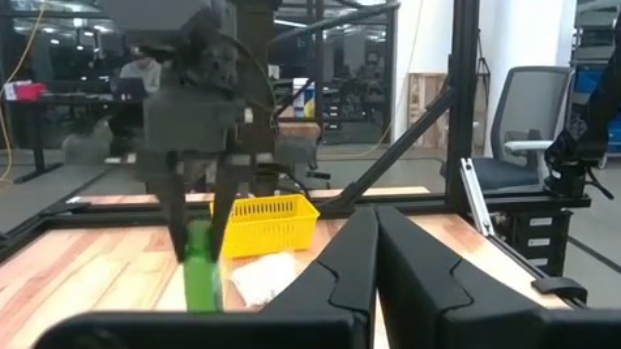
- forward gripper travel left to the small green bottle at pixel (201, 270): 174 mm
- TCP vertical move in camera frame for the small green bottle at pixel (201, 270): down
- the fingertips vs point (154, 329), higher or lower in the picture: higher
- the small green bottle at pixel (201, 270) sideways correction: 116 mm to the left
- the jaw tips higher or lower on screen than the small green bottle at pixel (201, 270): higher
